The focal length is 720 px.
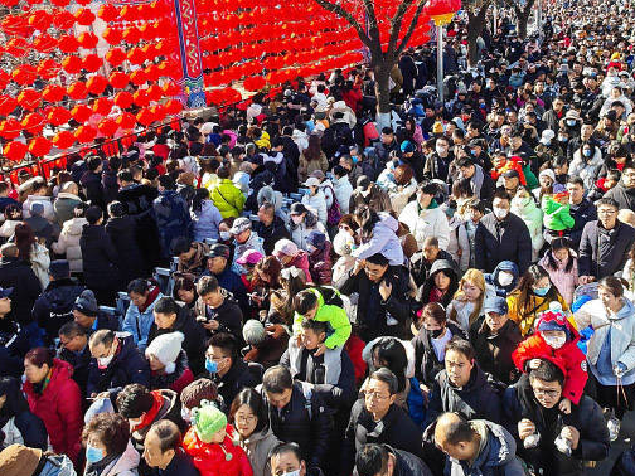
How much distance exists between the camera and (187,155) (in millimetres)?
11605

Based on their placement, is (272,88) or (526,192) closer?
(526,192)

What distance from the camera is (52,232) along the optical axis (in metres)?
8.21

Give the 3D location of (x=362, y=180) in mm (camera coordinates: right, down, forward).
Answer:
(551, -740, 9856)

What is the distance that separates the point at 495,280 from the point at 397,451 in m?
2.73

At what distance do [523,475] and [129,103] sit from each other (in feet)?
35.0

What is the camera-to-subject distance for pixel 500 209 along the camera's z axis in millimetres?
7412

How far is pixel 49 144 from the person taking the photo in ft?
36.7

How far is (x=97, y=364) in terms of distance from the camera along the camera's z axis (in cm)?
498

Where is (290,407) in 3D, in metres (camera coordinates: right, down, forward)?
(-0.17, 1.01, 4.25)

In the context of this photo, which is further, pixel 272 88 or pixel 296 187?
pixel 272 88

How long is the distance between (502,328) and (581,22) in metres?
43.3

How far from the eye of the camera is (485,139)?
12737mm

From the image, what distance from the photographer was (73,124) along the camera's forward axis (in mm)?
17309

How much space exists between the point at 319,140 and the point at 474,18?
17.4 meters

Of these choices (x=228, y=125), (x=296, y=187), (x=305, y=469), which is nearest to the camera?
(x=305, y=469)

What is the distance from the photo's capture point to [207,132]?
13.2 meters

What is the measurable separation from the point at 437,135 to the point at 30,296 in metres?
7.62

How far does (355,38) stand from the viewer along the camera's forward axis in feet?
82.2

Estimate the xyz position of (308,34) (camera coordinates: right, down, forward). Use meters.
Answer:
(-0.35, -5.42, 20.14)

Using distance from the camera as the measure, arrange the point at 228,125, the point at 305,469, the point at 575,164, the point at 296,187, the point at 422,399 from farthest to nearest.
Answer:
the point at 228,125 → the point at 296,187 → the point at 575,164 → the point at 422,399 → the point at 305,469

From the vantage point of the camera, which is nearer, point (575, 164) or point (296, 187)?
point (575, 164)

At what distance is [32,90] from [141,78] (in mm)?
2824
